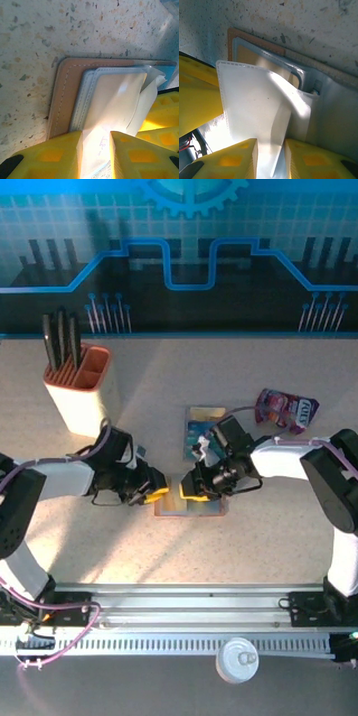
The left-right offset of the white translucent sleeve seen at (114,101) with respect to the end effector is 0.5 inches right.
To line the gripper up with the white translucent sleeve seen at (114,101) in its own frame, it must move 0.5 inches up.
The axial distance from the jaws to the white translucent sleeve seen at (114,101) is 0.7 inches.
